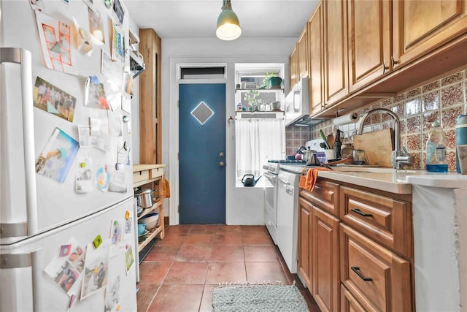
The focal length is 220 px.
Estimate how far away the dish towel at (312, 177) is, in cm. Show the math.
Edges: (323, 166), (302, 189)
True span ≈ 18.9 cm
Span in the image = √((323 − 302)² + (189 − 166)²) = 31 px
Depth = focal length × true span ÷ span in the image = 220 × 18.9 ÷ 31 = 134.1 cm
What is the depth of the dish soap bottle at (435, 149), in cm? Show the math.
Edges: (437, 120), (436, 172)
True span ≈ 26.1 cm
Span in the image = √((437 − 436)² + (172 − 120)²) = 52 px
Depth = focal length × true span ÷ span in the image = 220 × 26.1 ÷ 52 = 110.4 cm
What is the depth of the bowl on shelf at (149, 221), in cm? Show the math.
Edges: (139, 223), (158, 213)
True span ≈ 23.5 cm
Span in the image = √((158 − 139)² + (223 − 213)²) = 21 px
Depth = focal length × true span ÷ span in the image = 220 × 23.5 ÷ 21 = 246.2 cm
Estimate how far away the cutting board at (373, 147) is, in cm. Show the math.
Edges: (353, 147), (393, 147)
True span ≈ 30.3 cm
Span in the image = 393 − 353 = 40 px
Depth = focal length × true span ÷ span in the image = 220 × 30.3 ÷ 40 = 166.7 cm
